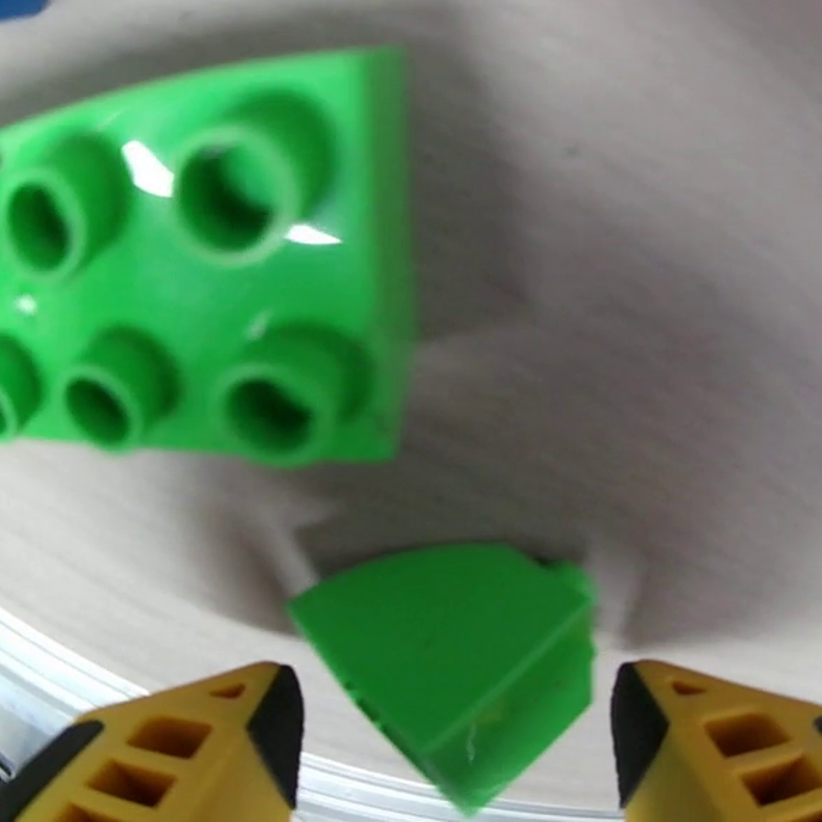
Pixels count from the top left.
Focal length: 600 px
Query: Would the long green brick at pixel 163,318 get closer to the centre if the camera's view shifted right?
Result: no
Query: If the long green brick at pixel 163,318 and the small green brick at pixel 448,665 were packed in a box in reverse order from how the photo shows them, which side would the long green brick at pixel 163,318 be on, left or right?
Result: right
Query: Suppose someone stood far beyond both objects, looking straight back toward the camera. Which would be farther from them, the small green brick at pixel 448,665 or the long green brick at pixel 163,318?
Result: the long green brick
